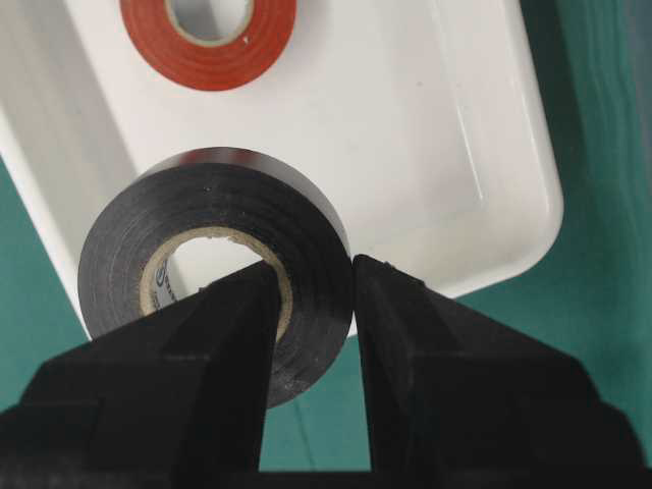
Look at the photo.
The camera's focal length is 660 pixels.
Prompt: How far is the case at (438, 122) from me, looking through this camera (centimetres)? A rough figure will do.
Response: It's about 32 cm away.

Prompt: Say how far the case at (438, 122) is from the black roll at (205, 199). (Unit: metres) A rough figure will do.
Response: 0.20 m

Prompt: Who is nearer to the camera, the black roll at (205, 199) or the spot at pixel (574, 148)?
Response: The black roll at (205, 199) is closer to the camera.

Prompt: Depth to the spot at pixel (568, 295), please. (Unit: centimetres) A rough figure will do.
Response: 36 cm from the camera.

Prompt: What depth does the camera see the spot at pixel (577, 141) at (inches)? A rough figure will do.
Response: It's 13 in away.

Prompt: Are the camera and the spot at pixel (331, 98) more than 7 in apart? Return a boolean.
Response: True

